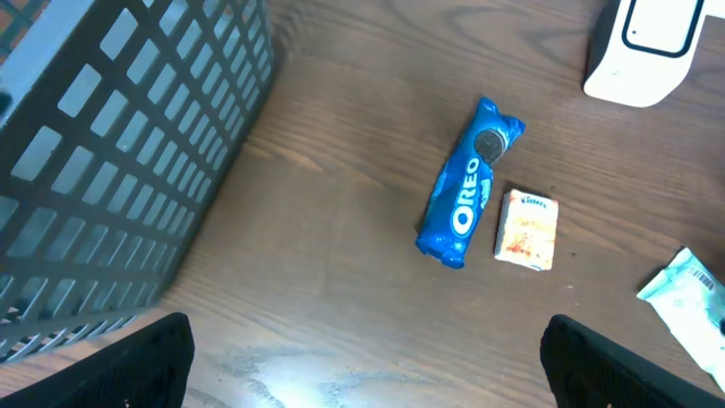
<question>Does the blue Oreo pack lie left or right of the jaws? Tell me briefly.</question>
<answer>For the blue Oreo pack, it's right.</answer>
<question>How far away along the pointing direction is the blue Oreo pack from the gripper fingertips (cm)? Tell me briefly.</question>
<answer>Approximately 28.2 cm.</answer>
